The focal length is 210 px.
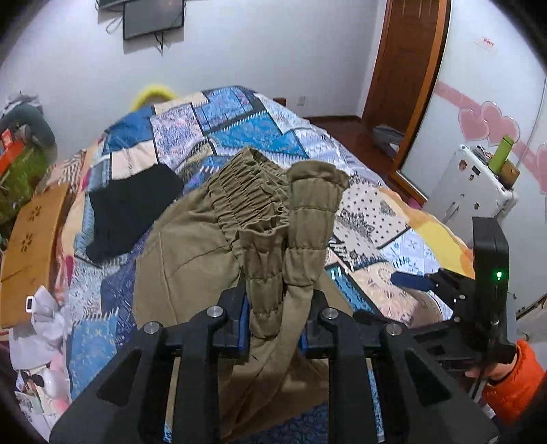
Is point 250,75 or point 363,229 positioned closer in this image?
point 363,229

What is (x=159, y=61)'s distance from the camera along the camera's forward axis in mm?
941

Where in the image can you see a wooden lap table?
(30,246)

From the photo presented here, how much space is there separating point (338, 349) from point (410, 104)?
2.288 metres

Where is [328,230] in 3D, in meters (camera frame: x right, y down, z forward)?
(0.022, 0.004, 0.084)

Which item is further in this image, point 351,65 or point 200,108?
point 351,65

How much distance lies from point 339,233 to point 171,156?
0.531 meters

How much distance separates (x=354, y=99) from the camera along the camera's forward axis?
201.9cm

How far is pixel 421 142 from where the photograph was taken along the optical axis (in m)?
1.099

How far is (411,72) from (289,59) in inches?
47.06

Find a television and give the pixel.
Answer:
(154, 17)

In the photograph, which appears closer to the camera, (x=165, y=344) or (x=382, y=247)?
(x=165, y=344)

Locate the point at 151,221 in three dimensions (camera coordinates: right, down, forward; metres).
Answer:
(-0.248, 0.003, 0.375)

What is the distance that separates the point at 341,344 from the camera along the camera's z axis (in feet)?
0.205

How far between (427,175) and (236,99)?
1302mm

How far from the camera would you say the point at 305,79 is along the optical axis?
5.216ft

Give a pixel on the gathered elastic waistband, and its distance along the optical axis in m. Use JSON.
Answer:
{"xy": [301, 232], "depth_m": 0.085}

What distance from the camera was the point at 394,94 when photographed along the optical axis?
161.3cm

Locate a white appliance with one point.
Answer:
(471, 191)

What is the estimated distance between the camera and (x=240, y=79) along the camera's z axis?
1.348m

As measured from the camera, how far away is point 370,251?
28.5 cm

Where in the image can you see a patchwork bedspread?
[239,136]

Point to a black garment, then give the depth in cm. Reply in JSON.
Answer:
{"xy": [130, 208], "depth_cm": 40.8}
